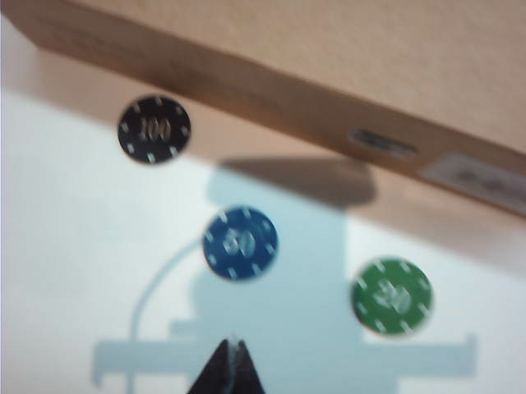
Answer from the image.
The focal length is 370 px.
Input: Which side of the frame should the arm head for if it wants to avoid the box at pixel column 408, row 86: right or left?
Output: Left.
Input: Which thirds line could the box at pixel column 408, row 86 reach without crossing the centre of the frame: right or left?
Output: Right.
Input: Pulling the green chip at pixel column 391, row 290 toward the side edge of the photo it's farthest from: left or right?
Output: Left.
